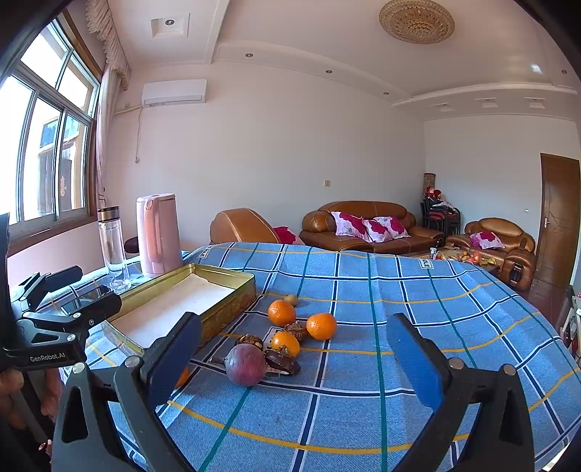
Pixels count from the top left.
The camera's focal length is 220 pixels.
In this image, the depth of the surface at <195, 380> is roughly 8.9 in.
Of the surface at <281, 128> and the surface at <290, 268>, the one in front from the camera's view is the surface at <290, 268>.
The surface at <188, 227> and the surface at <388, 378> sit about 104.4 in from each other.
